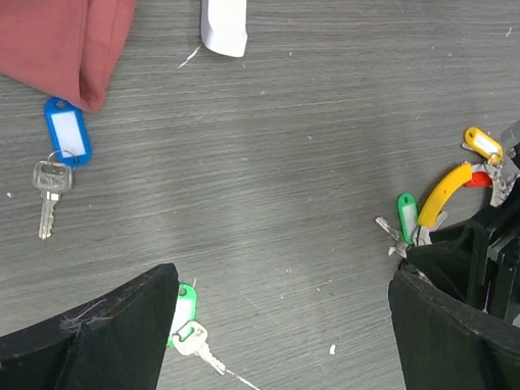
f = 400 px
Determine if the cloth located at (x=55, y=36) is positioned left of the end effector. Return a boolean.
true
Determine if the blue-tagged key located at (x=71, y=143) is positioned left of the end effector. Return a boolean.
true
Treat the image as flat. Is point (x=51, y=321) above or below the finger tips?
below
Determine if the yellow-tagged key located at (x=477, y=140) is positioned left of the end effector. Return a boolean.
false
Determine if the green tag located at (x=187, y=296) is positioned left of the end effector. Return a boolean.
true
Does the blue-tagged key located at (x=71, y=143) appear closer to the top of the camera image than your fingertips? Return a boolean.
true
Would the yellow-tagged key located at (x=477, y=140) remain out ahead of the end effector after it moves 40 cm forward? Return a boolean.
false
